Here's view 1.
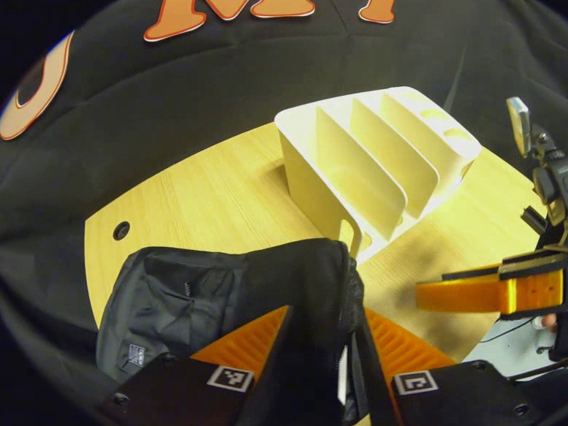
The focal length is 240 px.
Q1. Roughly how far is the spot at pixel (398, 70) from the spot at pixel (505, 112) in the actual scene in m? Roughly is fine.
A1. about 0.61 metres

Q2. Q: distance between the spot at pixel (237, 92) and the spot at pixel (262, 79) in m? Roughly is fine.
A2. about 0.07 metres

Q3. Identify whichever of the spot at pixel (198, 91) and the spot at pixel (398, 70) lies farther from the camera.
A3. the spot at pixel (398, 70)

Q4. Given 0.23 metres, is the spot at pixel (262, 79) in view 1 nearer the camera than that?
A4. no

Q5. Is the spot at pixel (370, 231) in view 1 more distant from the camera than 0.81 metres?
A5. no

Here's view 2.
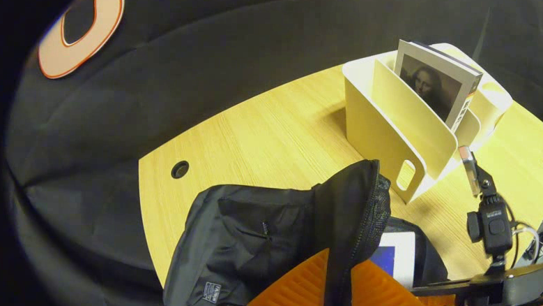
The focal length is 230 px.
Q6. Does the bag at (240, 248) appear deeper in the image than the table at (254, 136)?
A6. no

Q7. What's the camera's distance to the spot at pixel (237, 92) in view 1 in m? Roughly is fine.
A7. about 0.50 metres

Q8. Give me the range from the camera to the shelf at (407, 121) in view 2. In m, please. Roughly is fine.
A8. about 0.36 metres

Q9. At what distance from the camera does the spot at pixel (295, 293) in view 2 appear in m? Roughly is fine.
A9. about 0.08 metres

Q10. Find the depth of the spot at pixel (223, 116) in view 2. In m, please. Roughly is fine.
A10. about 0.64 metres

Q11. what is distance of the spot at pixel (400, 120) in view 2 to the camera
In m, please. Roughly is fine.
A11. about 0.38 metres

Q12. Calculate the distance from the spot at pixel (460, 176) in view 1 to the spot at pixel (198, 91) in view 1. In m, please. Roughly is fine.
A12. about 0.63 metres

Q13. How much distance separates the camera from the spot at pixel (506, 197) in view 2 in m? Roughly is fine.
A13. about 0.27 metres

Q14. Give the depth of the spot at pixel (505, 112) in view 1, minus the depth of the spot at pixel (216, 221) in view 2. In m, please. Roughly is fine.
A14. 0.27 metres

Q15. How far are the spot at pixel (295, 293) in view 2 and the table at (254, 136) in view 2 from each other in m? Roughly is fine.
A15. about 0.49 metres

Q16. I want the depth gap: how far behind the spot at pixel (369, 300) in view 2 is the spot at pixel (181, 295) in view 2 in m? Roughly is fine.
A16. about 0.19 metres

